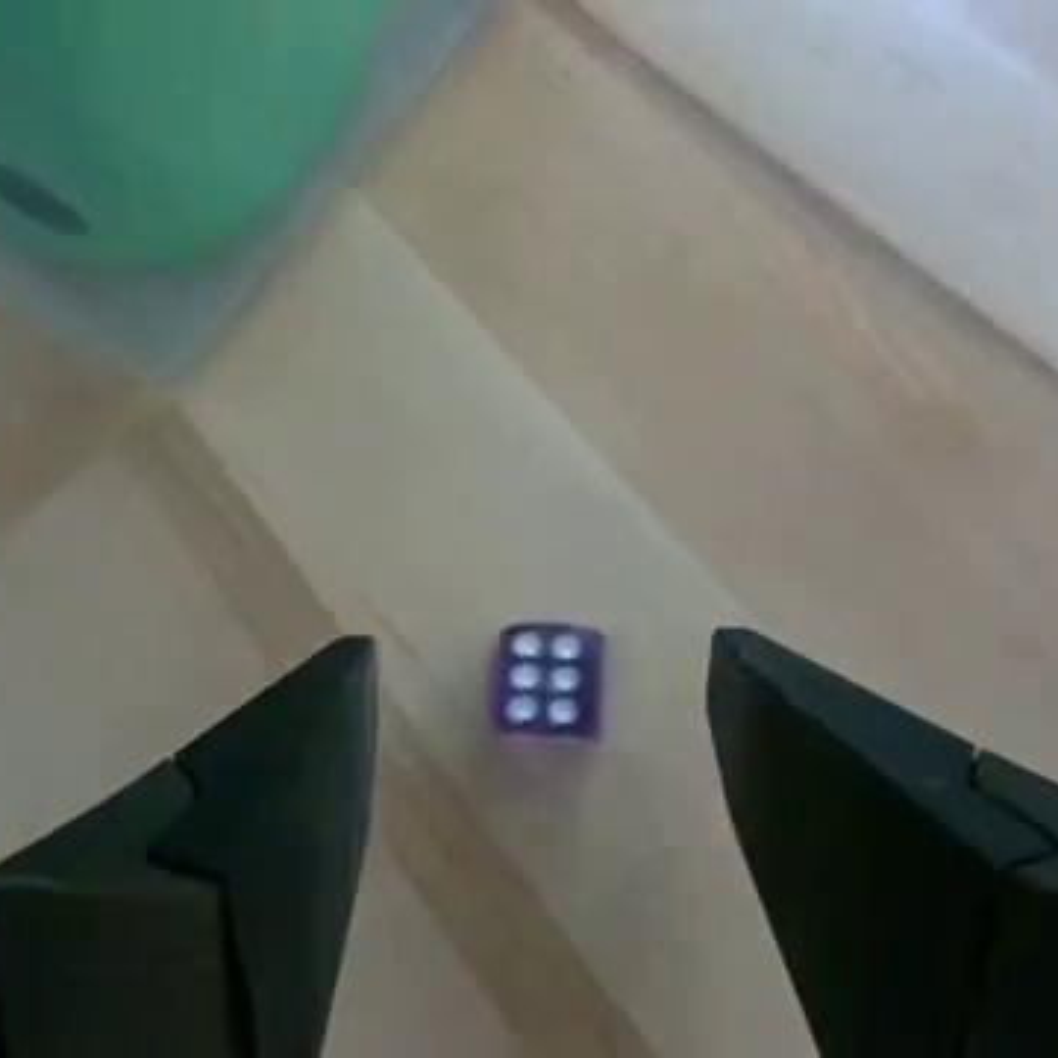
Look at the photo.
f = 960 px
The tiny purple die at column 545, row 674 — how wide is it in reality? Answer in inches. 0.6 inches
